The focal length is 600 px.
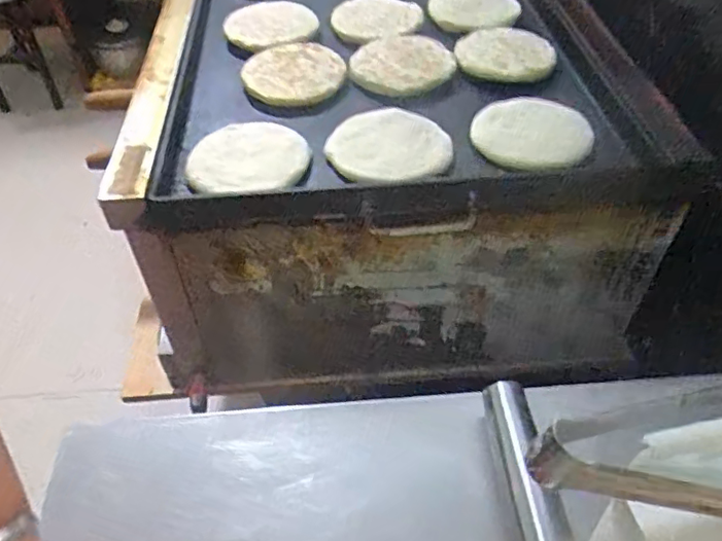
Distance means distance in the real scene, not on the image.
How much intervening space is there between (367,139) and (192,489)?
0.392 meters

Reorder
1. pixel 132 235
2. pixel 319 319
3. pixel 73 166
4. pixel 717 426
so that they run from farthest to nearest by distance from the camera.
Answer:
pixel 73 166 > pixel 319 319 > pixel 132 235 > pixel 717 426

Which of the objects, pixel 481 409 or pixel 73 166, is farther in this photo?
pixel 73 166

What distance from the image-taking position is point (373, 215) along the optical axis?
57.5 cm

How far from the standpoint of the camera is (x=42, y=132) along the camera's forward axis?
196.6 centimetres

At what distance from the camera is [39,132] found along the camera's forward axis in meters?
1.968

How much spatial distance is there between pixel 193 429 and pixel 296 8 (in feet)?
2.091

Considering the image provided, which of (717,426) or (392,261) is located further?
(392,261)

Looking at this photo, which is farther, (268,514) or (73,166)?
(73,166)

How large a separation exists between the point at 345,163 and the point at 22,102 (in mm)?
1784

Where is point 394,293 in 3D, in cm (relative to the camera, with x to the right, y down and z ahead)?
(3.9, 2.6, 68.6)

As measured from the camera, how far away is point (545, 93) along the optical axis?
68.7cm

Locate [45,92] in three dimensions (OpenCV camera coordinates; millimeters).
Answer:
(-1050, -595, 1954)

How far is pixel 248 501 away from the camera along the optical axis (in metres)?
0.421

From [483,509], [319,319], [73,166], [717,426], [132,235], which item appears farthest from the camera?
[73,166]

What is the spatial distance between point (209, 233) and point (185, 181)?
0.200ft

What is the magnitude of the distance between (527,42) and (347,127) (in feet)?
0.863

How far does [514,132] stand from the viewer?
0.646 m

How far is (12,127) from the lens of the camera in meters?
1.964

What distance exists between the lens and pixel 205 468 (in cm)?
43.5

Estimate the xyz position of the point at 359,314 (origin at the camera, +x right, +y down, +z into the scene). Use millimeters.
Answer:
(-1, 51, 705)

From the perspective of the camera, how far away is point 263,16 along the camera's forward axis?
823 mm

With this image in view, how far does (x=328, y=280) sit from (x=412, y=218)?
0.418 feet
